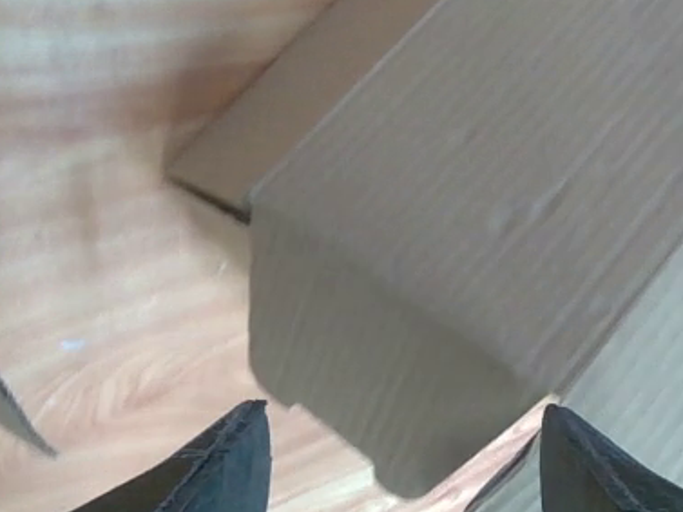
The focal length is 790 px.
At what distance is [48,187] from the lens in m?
0.220

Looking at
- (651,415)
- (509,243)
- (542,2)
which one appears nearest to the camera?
(651,415)

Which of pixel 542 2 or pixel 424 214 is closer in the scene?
pixel 424 214

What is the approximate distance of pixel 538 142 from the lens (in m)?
0.194

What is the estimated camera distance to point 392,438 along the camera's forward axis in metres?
0.192

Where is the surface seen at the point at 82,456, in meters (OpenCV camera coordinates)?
(-0.081, 0.064, 0.250)

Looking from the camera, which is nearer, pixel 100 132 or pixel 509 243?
pixel 509 243

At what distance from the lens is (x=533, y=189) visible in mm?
188

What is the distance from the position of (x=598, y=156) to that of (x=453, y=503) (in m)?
0.241

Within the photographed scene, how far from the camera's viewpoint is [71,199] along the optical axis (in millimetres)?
225

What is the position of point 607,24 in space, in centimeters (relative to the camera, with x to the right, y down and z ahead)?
(7.1, -6.1, 20.7)

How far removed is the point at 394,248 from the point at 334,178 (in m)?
0.026

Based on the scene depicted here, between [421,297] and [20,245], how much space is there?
0.114 m

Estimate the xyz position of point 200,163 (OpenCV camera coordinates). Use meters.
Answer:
(-0.040, -0.026, 0.233)

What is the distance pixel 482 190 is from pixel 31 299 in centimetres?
12.9

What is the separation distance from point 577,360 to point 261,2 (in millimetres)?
144

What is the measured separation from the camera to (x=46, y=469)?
244 millimetres

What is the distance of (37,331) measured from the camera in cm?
23.0

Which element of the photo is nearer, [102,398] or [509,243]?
[509,243]

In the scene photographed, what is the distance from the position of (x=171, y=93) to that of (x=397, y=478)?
12.6 cm

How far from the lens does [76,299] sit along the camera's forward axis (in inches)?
9.23

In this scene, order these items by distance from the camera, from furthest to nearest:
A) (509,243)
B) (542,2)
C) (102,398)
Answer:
(102,398) > (542,2) > (509,243)

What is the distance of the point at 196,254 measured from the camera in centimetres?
25.4
